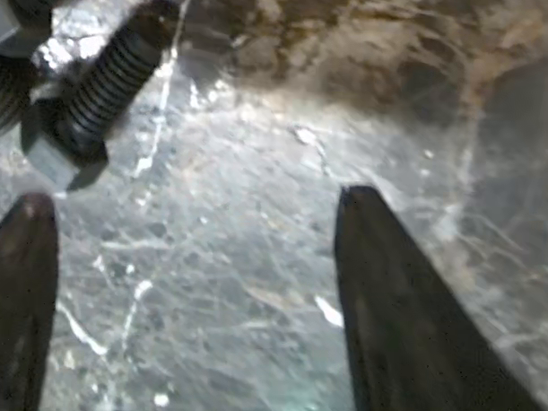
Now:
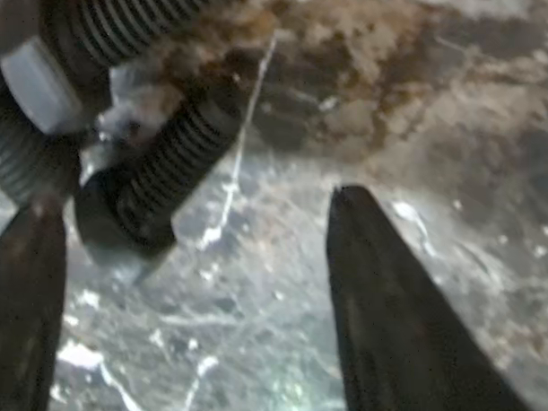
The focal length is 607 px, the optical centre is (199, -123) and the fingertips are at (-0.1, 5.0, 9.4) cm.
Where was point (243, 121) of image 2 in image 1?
[168, 58]
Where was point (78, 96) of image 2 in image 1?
[20, 21]
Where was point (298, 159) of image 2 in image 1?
[215, 91]
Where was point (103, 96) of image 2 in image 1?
[45, 28]
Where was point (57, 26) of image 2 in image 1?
out of view
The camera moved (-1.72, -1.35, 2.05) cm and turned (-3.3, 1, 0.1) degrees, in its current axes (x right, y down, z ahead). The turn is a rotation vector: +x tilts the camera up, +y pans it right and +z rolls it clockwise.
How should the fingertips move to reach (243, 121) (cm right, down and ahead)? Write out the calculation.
In image 1: (168, 58)
Lens distortion: small
With the camera's turn undone = (168, 58) rotated by (3.3, -1, -0.1) degrees = (158, 21)
Parallax in y = 21 - 121 = -100 px
Pixels from centre = 21 - (-123) = 144 px
Depth = (focal length * move down - pixels from centre * move ahead) / parallax = (607 * (-1.35) - 144 * 2.05) / (-100) = (-819.45 - 295.2) / (-100) = -1114.65 / (-100) = 11.1 cm
Right of the camera: about 0.8 cm
Down from the camera: about 4.2 cm
Offset = (right, down, depth) - fingertips = (0.8, 4.2, 11.1) - (-0.1, 5.0, 9.4) = (0.9, -0.8, 1.7) cm
Between the fingers? no
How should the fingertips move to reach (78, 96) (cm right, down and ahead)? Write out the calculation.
In image 1: (20, 21)
Lens distortion: small
With the camera's turn undone = (20, 21) rotated by (3.3, -1, -0.1) degrees = (11, -14)
Parallax in y = -14 - 96 = -110 px
Pixels from centre = -14 - (-123) = 109 px
Depth = (focal length * move down - pixels from centre * move ahead) / parallax = (607 * (-1.35) - 109 * 2.05) / (-110) = (-819.45 - 223.45) / (-110) = -1042.9 / (-110) = 9.5 cm
Right of the camera: about -1.9 cm
Down from the camera: about 3.2 cm
Offset = (right, down, depth) - fingertips = (-1.9, 3.2, 9.5) - (-0.1, 5.0, 9.4) = (-1.8, -1.8, 0.1) cm
Between the fingers? maybe
